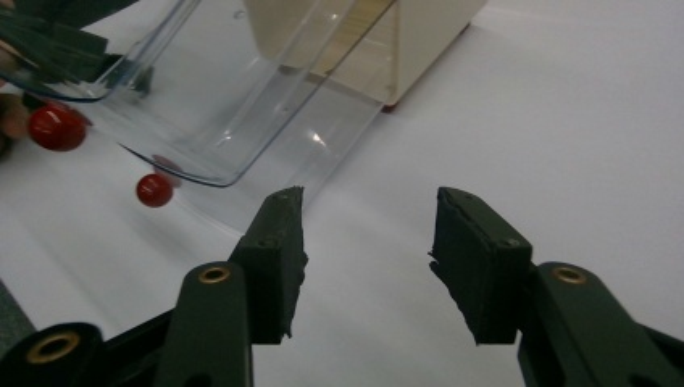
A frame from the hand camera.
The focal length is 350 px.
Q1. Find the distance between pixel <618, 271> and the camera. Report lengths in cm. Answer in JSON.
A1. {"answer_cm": 16.0}

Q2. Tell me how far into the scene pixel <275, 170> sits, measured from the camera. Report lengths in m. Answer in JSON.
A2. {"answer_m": 0.223}

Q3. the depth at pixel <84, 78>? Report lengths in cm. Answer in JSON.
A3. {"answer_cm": 23.2}

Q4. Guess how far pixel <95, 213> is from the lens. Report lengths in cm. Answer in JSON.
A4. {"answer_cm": 21.6}

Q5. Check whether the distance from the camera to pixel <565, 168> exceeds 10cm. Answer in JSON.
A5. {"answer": true}

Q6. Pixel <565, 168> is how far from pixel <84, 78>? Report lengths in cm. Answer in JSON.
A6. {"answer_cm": 30.8}

